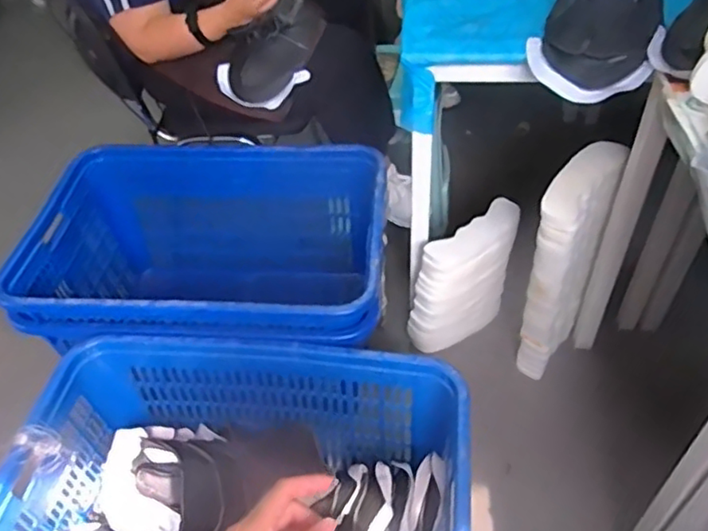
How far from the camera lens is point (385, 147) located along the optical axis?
170.4cm

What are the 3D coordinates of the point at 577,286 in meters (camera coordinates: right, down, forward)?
(0.534, 0.049, 1.468)

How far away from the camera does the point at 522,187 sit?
247.0cm

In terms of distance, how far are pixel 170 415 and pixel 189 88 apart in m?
0.784

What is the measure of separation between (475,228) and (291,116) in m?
0.592

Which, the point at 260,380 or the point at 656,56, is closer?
the point at 656,56

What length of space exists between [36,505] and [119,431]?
0.206 meters

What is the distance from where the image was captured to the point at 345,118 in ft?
5.508

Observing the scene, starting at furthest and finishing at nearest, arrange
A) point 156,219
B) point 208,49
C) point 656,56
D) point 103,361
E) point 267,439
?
point 156,219, point 208,49, point 267,439, point 103,361, point 656,56

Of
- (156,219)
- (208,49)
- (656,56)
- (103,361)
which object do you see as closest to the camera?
(656,56)

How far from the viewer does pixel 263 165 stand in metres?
1.566

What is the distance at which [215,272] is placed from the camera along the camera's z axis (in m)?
1.810

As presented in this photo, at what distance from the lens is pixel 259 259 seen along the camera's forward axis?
1.782 meters

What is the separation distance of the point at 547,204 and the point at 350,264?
24.53 inches

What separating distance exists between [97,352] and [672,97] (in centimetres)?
109.9

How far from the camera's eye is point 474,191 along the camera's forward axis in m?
2.462

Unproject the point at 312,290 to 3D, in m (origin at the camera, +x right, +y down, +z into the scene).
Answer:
(-0.118, 0.070, 1.753)

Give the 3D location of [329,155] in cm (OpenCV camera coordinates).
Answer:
(-6.0, -26.7, 149.9)

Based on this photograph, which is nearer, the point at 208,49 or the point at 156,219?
the point at 208,49

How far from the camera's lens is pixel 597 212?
52.56 inches

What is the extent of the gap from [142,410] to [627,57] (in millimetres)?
1142

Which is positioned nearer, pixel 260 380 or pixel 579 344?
pixel 260 380

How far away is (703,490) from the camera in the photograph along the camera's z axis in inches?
34.73
